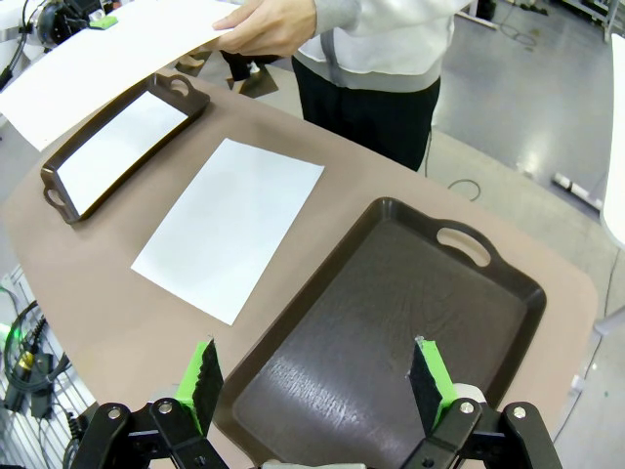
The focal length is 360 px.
Does the gap between the lens and pixel [113, 215] exceed 1200 millimetres? Yes or no?
No.
Along the viewing direction, how far away is pixel [289, 371]? Roughly is fine.
438 millimetres.
Find the depth of pixel [276, 323]. Roughly is fine.
433 millimetres.
Report the depth value at pixel [265, 183]. Roughly is fine.
535 millimetres.
